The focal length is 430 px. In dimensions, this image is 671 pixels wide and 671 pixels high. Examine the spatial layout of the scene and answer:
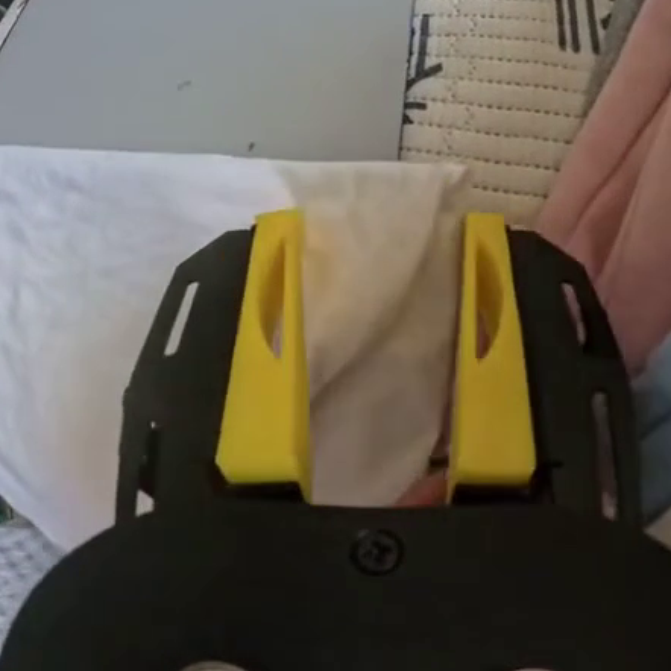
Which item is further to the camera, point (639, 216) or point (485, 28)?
point (485, 28)

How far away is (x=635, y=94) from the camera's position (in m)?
0.136

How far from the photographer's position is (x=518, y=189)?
0.580 ft

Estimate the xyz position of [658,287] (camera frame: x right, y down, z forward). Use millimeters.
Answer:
(113, -11, 124)

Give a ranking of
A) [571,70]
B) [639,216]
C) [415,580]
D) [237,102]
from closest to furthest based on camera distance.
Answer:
[415,580] → [639,216] → [571,70] → [237,102]

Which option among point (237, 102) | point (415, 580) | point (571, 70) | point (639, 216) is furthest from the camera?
point (237, 102)

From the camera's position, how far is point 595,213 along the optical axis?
14.7cm

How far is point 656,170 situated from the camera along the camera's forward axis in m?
0.120

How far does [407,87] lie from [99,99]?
229mm

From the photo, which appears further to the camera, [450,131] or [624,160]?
[450,131]

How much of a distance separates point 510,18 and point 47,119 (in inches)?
13.96

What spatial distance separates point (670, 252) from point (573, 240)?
0.132 ft

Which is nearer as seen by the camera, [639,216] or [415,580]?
[415,580]

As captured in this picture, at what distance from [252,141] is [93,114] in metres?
0.150

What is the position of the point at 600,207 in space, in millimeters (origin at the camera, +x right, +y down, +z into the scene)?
(108, -48, 147)

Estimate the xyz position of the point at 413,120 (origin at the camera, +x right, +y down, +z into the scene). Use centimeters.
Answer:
(3.8, -10.7, 19.2)

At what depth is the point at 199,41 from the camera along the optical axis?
22.9cm

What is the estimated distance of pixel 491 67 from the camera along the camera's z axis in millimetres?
180

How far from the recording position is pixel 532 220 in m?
0.175

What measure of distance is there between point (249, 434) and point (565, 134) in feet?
0.632

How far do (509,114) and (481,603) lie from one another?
0.204 m

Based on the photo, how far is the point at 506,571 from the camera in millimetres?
49

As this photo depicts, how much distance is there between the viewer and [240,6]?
22.2 cm
